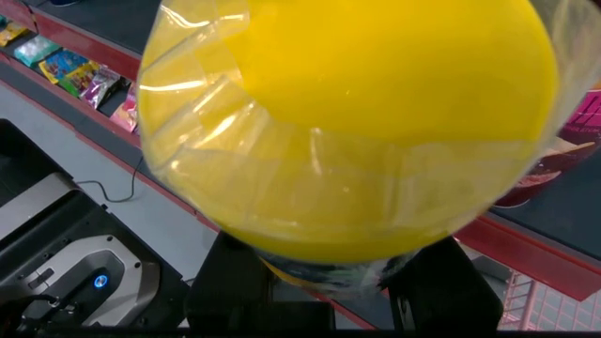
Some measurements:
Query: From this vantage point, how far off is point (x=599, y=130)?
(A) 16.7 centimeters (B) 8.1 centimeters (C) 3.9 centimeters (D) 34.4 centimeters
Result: (A)
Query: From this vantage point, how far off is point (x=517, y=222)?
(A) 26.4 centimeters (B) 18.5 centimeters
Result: (A)
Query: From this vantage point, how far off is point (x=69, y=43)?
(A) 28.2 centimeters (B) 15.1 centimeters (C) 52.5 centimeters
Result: (C)
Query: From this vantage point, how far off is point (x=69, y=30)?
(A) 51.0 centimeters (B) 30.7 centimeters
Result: (A)
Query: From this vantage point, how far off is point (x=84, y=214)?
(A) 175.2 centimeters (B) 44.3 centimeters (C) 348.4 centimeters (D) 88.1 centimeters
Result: (B)
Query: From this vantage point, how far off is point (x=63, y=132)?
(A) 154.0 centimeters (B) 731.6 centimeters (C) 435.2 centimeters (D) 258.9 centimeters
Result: (A)
